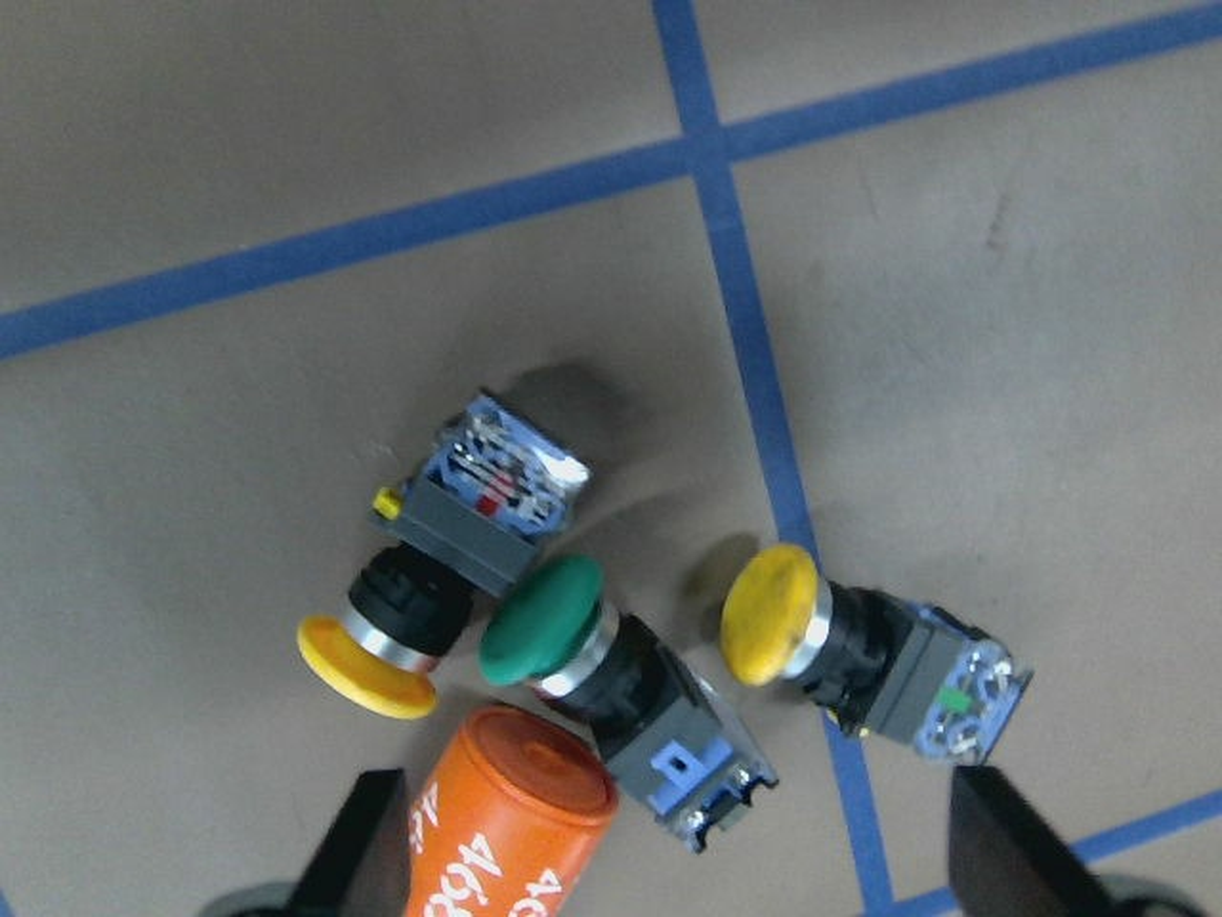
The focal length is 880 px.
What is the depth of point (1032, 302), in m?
0.25
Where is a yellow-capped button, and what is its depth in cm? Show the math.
Location: (774, 593)
Edge pixels: (740, 679), (794, 544)
Span in pixels = √((794 − 740)² + (679 − 544)²) = 145 px
Physical span ≈ 3.7 cm
Distance = focal length × physical span / span in pixels = 880 × 3.7 / 145 = 22.5 cm
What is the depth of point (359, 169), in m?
0.21
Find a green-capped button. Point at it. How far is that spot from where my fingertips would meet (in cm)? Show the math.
Where the fingertips would meet: pixel (684, 779), depth ≈ 16.0 cm
Green-capped button: pixel (545, 619), depth ≈ 20.5 cm
Ahead = object depth − fingertip depth = 20.5 − 16.0 = 4.5 cm
Right of the fingertips ≈ -2.9 cm
Down from the fingertips ≈ -2.1 cm
Total distance = √(ahead² + right² + down²) = √(4.5² + (-2.9)² + (-2.1)²) = 5.8 cm
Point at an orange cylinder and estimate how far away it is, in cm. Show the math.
Location: (516, 807)
Edge pixels: (422, 785), (578, 877)
Span in pixels = √((578 − 422)² + (877 − 785)²) = 181 px
Physical span ≈ 4.5 cm
Distance = focal length × physical span / span in pixels = 880 × 4.5 / 181 = 21.9 cm
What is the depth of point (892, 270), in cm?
23.9
